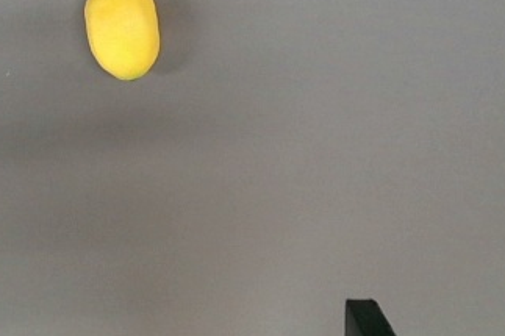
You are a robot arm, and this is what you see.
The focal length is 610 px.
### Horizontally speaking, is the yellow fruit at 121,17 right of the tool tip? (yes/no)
no

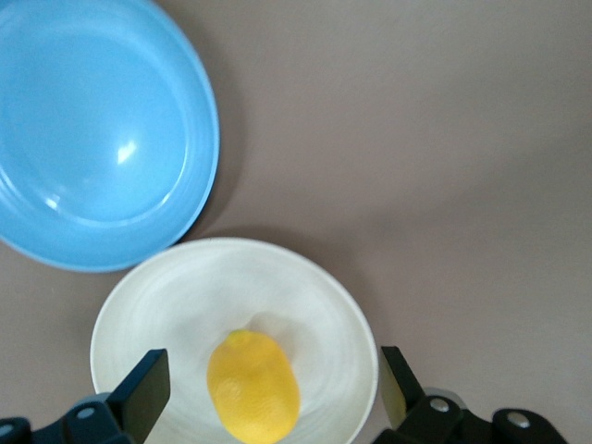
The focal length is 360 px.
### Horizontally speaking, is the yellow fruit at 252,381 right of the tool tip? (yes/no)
no

